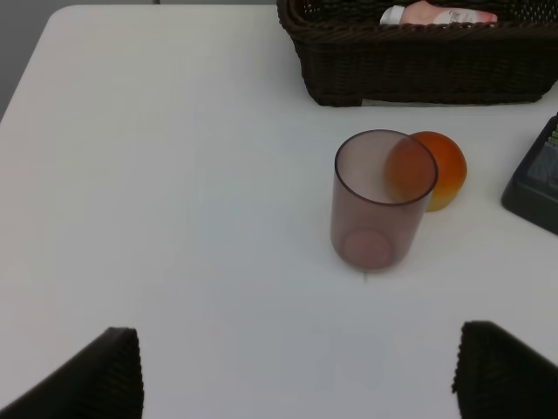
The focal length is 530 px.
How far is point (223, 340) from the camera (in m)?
0.397
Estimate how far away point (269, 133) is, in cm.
51.8
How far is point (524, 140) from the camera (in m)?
0.507
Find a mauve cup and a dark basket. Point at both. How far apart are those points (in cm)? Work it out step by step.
Mauve cup: pixel (386, 172), depth ≈ 40.7 cm
Dark basket: pixel (357, 58), depth ≈ 47.0 cm
Difference in the image plane ≈ 10.5 cm
Depth difference = 47.0 − 40.7 = 6.3 cm
Straight-line distance = √(difference in the image plane² + depth difference²) = √(10.5² + 6.3²) = 12.2 cm
